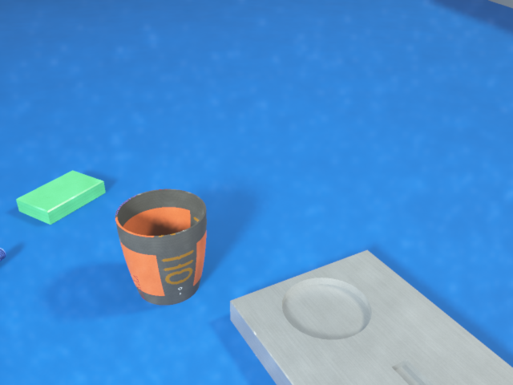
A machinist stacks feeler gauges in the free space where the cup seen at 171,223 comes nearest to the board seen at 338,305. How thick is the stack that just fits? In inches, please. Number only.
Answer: 1
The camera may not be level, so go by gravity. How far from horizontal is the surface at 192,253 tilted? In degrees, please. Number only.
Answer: 85
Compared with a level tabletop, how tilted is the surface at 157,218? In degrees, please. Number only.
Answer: 85
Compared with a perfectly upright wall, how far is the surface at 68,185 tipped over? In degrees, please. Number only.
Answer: 90
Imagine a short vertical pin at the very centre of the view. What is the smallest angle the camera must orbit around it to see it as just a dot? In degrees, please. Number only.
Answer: 60
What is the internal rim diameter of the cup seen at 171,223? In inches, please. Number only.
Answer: 2
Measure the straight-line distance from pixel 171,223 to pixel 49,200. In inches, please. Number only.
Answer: 4
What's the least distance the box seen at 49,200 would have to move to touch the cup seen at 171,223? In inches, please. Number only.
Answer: 3
